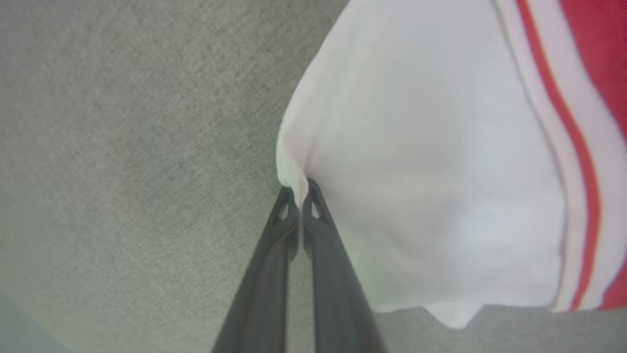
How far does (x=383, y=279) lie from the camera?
0.110 m

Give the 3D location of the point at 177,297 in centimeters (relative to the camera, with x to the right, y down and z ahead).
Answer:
(-8.1, 7.8, 14.2)

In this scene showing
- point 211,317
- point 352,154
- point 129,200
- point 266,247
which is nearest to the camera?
point 266,247

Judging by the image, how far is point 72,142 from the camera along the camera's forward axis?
11.6cm

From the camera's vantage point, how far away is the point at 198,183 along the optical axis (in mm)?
110

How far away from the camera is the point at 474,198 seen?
8.9cm

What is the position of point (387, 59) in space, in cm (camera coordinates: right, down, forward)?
(2.6, -3.7, 8.0)

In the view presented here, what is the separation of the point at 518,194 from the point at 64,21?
0.197 meters

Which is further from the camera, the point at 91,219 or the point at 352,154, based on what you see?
the point at 91,219

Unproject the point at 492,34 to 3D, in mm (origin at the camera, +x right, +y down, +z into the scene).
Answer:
(56, -42, 71)

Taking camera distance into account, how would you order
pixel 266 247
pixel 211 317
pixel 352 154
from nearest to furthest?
pixel 266 247, pixel 352 154, pixel 211 317

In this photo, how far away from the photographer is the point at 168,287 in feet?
0.458

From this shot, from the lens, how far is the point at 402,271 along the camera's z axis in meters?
0.106

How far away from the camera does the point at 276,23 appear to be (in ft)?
0.269

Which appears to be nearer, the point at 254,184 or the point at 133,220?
the point at 254,184

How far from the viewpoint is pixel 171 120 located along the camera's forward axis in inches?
4.00

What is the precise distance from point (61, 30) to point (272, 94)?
0.329 ft

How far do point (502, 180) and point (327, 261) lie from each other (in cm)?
7.1

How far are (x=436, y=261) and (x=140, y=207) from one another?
5.63 inches

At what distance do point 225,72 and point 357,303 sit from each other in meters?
0.088

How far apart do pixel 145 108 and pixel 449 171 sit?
4.99 inches

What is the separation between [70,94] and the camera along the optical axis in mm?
108
